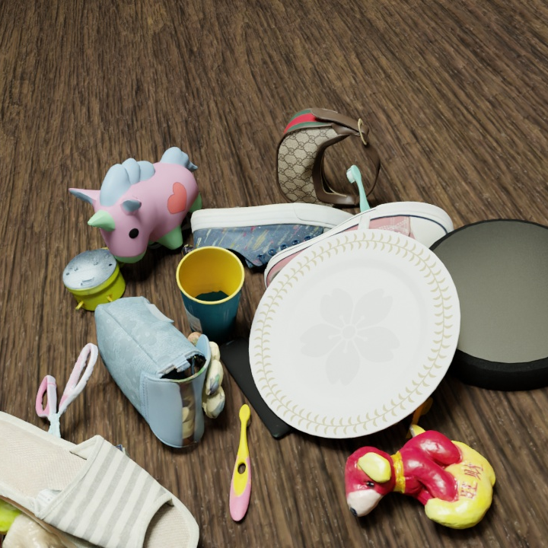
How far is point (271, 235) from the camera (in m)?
0.90
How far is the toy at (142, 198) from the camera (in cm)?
99.0
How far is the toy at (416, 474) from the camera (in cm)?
66.2
